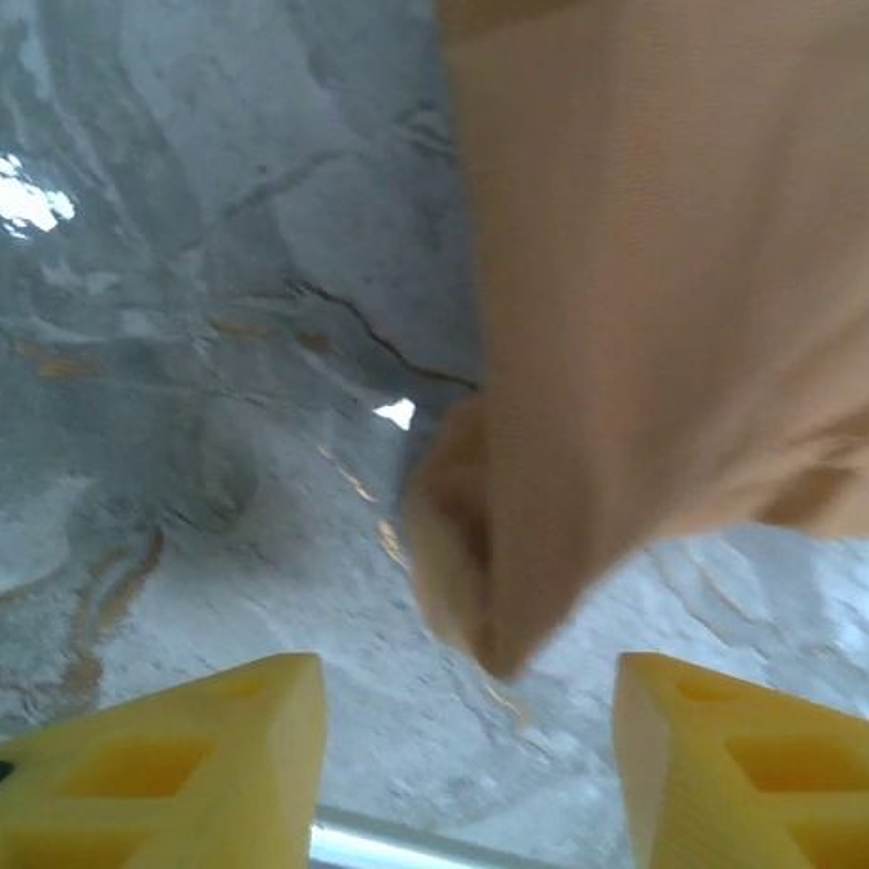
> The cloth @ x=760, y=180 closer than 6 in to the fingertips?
Yes.
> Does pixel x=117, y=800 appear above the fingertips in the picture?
No.
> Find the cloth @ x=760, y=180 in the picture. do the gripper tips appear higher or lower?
Lower.
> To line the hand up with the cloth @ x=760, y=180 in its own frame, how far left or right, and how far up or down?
1.2 in right / 2.4 in up.
